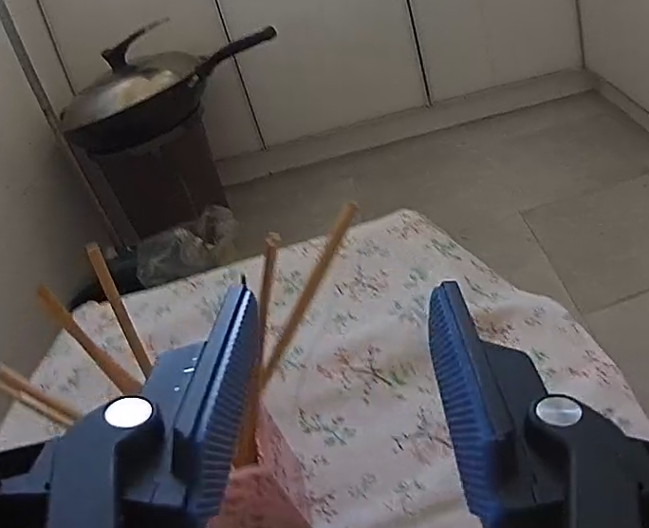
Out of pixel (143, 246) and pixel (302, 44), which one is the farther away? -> Pixel (302, 44).
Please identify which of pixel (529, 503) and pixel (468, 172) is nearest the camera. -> Pixel (529, 503).
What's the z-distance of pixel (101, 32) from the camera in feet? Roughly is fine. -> 4 feet.
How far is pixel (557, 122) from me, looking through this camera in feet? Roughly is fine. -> 4 feet.
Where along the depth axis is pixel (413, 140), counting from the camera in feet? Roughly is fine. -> 5 feet.
